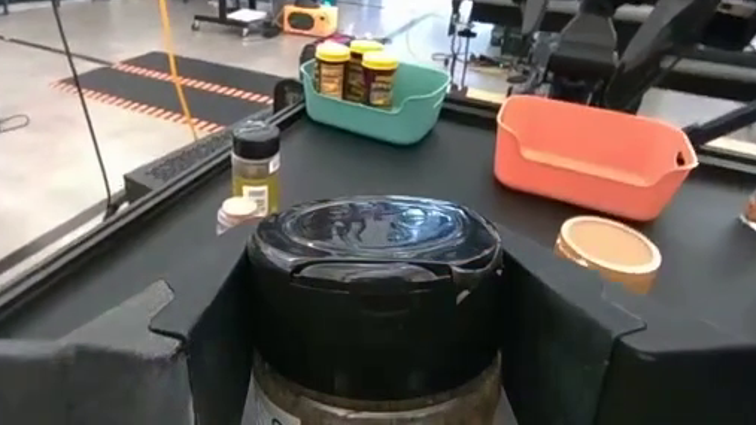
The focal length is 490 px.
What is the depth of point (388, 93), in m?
0.693
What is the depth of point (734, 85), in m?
0.904
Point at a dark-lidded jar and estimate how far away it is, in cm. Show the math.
Pixel: (375, 254)
Endpoints: (254, 310), (503, 310)
Apparent size = 503 - 254 = 249 px
Physical size ≈ 4.3 cm
Distance = focal length * physical size / apparent size = 490 * 4.3 / 249 = 8.5 cm
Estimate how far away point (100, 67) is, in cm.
349.1
